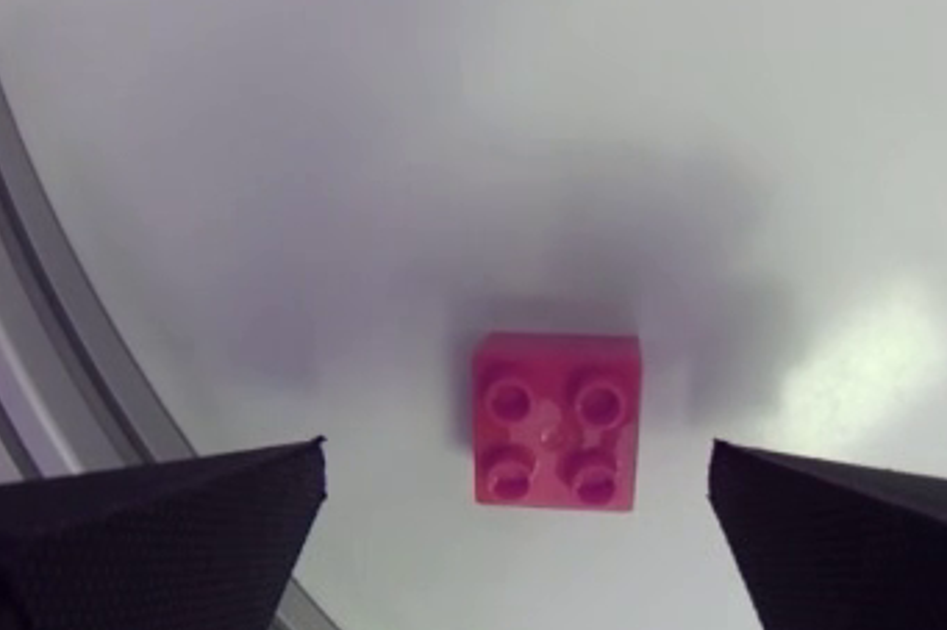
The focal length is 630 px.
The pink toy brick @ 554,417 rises 2 cm from the work surface.
